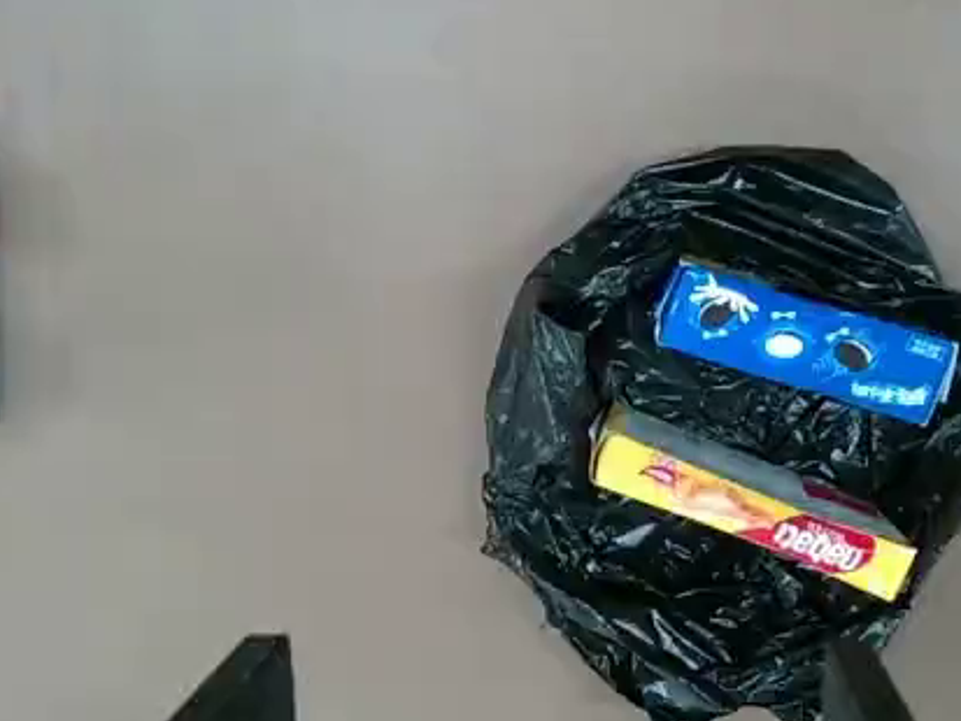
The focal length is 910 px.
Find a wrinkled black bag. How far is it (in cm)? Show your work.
Position in the image: (696, 622)
Opposite edges: (546, 615), (929, 254)
Apparent span = √((929 - 546)² + (615 - 254)²) = 526 px
Actual span ≈ 33.4 cm
Depth = focal length × actual span / apparent span = 910 × 33.4 / 526 = 57.8 cm
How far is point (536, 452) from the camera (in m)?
0.571
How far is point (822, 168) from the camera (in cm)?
54.6
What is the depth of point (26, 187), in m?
0.579
